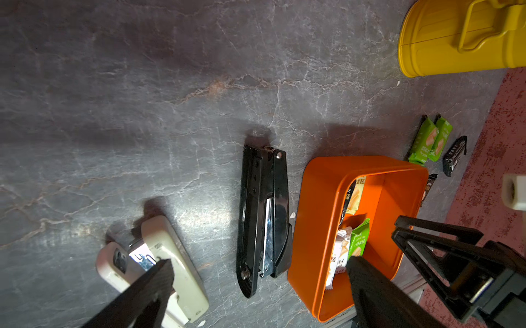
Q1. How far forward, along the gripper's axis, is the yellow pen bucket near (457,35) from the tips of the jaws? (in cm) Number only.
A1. 17.4

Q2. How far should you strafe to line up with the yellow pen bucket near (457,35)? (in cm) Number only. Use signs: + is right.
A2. 21.3

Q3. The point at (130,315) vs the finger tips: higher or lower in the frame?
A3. lower

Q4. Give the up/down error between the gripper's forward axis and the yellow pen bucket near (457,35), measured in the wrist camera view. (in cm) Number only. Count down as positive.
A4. -11.3

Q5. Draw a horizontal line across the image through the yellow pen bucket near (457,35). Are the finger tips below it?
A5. yes

